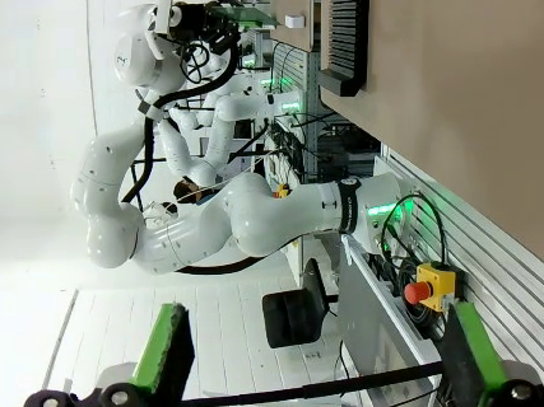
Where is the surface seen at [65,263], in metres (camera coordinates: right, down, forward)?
(-2.227, 0.666, 4.587)

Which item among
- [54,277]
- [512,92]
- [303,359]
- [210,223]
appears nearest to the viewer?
[512,92]

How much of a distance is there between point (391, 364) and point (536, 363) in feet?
1.638

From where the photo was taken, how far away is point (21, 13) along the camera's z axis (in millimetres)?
4289

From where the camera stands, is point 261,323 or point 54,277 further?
point 54,277

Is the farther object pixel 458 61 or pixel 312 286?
pixel 312 286

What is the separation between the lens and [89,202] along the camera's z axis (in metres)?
0.913

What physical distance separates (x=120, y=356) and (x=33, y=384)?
2.444ft

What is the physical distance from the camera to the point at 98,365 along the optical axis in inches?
127.90

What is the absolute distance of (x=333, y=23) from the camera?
90.9 centimetres

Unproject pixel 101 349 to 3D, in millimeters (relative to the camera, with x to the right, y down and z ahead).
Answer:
(-1393, 1188, 3433)

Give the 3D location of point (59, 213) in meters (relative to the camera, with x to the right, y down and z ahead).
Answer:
(-2.717, 0.145, 5.432)

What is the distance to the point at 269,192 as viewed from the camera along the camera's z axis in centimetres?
103.4

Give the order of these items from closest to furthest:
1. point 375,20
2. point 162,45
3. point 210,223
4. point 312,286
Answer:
1. point 375,20
2. point 162,45
3. point 210,223
4. point 312,286

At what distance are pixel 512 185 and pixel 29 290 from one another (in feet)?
15.092

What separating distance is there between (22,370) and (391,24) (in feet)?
11.748

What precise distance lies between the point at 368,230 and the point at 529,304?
46.9 cm

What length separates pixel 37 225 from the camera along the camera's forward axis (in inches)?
209.32

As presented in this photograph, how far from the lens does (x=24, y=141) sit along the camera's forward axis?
4.949 meters

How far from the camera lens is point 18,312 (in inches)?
146.80

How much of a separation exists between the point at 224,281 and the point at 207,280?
184mm

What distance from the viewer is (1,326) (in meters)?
3.488
